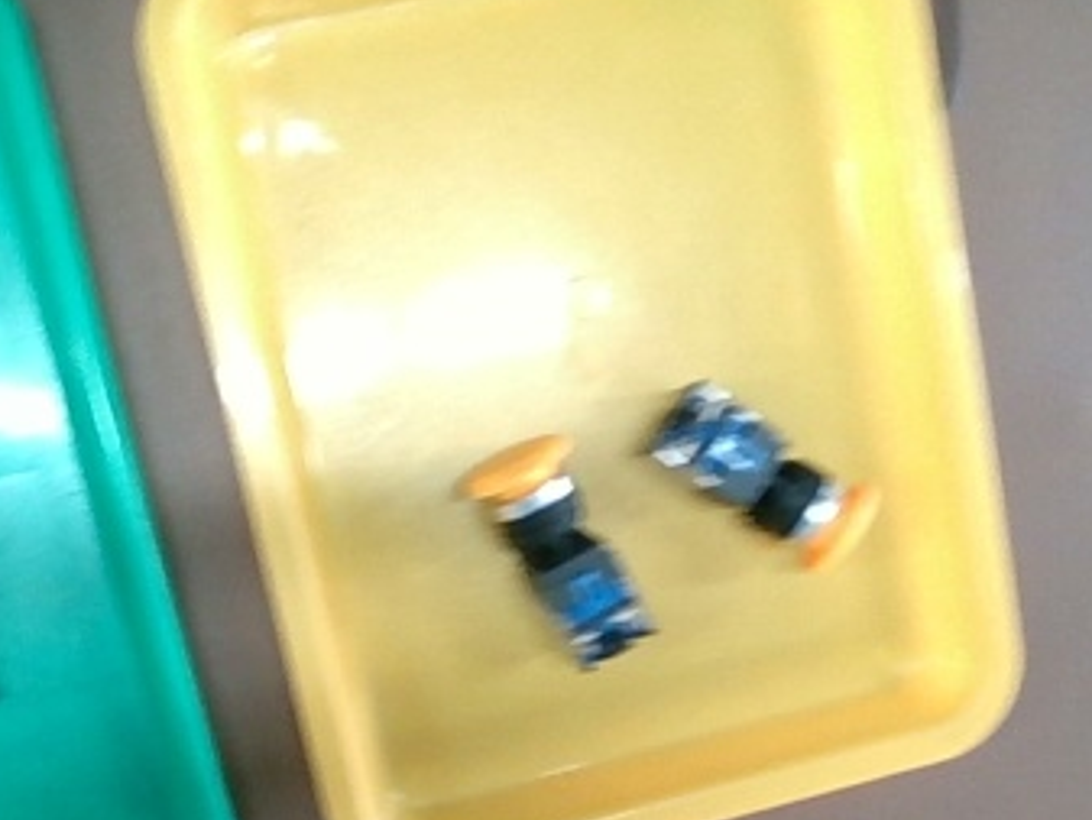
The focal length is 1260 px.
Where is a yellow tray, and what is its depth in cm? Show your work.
Location: (539, 153)
Edge pixels: (230, 431), (967, 283)
Size in the image = √((967 - 230)² + (431 - 283)²) = 752 px
Real size ≈ 26.7 cm
Depth = focal length · real size / size in the image = 1260 · 26.7 / 752 = 44.7 cm
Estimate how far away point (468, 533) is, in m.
0.462
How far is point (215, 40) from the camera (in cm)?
41.5
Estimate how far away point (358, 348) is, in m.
0.447
